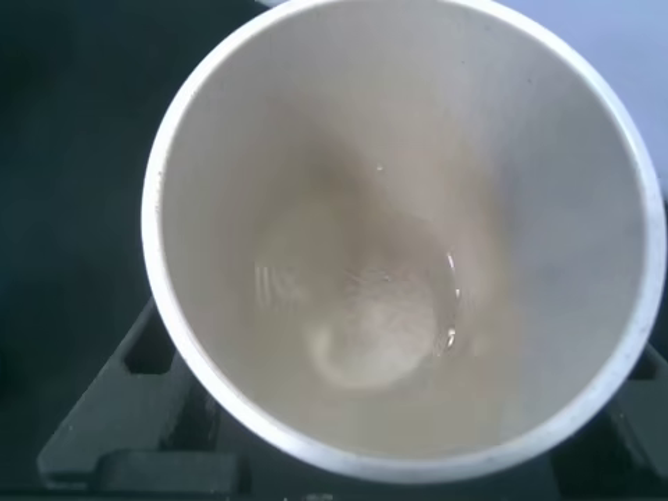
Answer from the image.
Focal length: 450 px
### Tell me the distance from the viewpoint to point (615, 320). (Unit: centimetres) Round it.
~7 centimetres

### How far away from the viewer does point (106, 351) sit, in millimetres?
~309 millimetres

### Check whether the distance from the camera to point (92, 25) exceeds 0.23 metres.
Yes

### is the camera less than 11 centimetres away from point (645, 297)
Yes

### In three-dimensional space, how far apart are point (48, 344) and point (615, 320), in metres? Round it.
~0.34 metres

